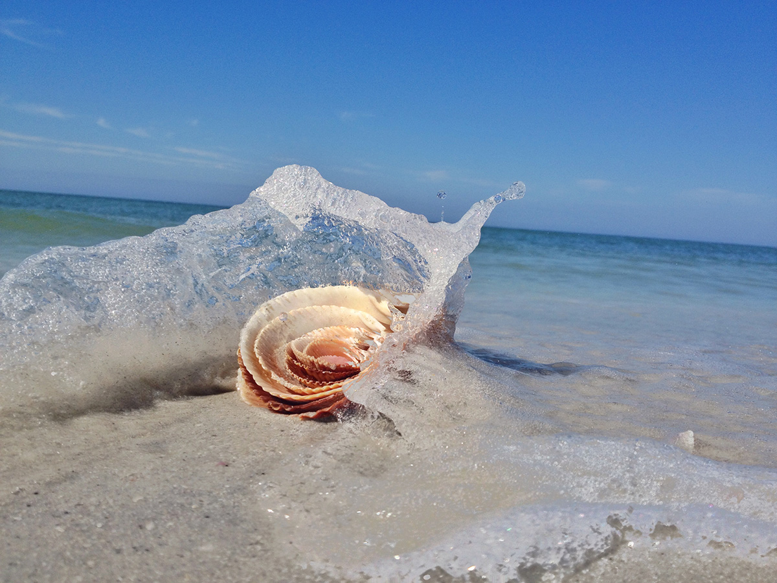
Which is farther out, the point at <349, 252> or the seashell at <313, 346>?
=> The point at <349, 252> is further.
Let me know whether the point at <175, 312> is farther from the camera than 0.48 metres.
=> no
